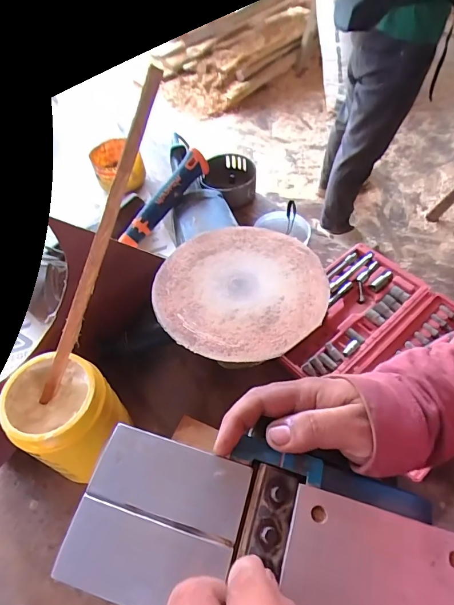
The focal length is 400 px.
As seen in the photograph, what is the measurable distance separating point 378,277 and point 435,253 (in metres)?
1.26

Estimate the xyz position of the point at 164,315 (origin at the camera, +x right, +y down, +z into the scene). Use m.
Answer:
(-0.061, 0.013, 0.390)

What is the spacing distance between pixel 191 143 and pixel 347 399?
2.46 metres

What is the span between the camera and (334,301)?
0.56 meters

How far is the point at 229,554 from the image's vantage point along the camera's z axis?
0.834ft

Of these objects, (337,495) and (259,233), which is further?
(259,233)

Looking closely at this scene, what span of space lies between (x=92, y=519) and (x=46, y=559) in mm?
221

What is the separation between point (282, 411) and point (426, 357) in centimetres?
13.1

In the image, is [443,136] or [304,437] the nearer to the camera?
[304,437]

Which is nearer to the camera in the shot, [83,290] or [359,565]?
[359,565]

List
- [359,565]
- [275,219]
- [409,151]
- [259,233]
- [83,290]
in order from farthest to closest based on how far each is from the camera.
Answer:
[409,151] > [275,219] > [259,233] > [83,290] > [359,565]

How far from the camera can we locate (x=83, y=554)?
25.1cm

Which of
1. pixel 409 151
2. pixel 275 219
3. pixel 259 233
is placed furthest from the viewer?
pixel 409 151

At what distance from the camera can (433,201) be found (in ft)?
5.78

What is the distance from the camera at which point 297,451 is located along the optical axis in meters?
0.28

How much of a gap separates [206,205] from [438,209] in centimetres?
140.1

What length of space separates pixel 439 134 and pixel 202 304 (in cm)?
225.7

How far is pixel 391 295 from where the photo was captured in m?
0.55

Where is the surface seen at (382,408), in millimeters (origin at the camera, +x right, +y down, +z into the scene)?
(110, 75, 279)

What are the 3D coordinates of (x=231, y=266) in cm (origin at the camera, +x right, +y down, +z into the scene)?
(0.5, -3.9, 42.7)

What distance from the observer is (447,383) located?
0.984 ft

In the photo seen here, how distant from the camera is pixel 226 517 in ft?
0.87

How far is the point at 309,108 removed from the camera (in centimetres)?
231.8
